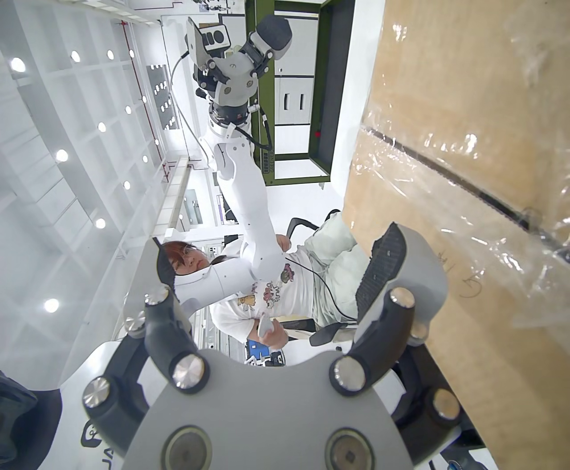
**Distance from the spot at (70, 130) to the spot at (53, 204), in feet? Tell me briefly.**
Around 5.0 feet.

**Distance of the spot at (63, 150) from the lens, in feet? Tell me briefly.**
12.0 feet or so.

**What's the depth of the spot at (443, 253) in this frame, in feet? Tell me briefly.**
Estimated at 0.4 feet.

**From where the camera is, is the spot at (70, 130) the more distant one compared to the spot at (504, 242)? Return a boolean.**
true

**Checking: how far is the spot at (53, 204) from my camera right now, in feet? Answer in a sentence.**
The depth is 11.1 feet.

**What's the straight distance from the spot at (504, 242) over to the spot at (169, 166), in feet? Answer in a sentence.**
That's roughly 25.0 feet.

